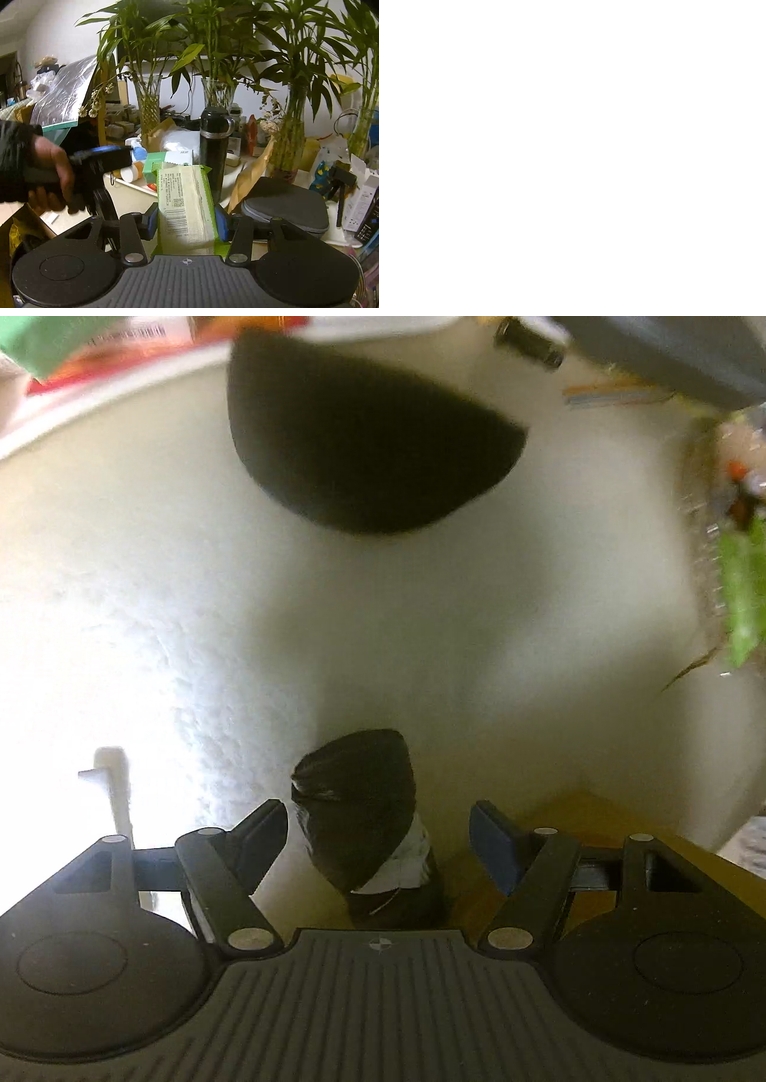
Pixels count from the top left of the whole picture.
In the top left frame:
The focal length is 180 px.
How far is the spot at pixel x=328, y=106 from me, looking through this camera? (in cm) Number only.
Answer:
35
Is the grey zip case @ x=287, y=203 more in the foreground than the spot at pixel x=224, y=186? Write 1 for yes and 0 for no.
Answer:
1
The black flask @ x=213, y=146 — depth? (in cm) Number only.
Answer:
37
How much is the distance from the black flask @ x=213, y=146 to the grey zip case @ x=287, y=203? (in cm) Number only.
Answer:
21
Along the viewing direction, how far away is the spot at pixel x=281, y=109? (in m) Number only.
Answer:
0.33
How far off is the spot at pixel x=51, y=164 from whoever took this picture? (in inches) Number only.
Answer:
8
